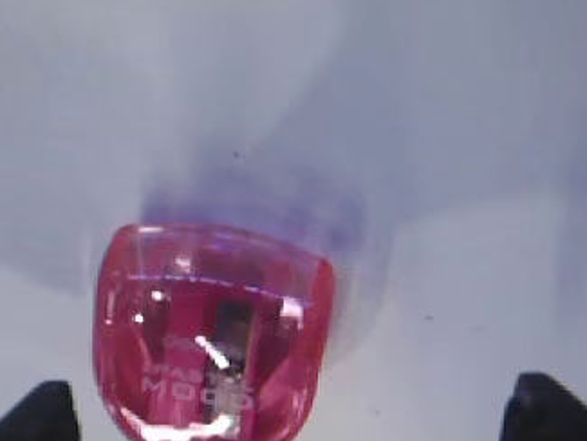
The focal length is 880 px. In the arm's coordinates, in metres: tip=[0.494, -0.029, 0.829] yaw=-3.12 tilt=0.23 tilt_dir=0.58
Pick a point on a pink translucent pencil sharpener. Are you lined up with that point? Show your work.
Pink translucent pencil sharpener: pixel (210, 328)
Where the gripper would land: (305, 317)
Offset right in the image ≈ -0.014 m
Offset up in the image ≈ -0.002 m
Image right, in the arm's axes = (cos(yaw), sin(yaw)) = (cos(-3.12), sin(-3.12)) = (-1.000, -0.022)
Image up, in the arm's axes = (-sin(yaw), cos(yaw)) = (0.022, -1.000)
Move = offset right × image right + offset up × image up = -0.014 × (-1.000, -0.022) + (-0.002) × (0.022, -1.000) = (0.014, 0.002) m
Target = tip + move = (0.494, -0.029) + (0.014, 0.002) = (0.508, -0.027) m
Distance to move = √(0.014² + 0.002²) = 0.014 m
Lined up (within 0.02 m)? 0.014 < 0.02, so yes
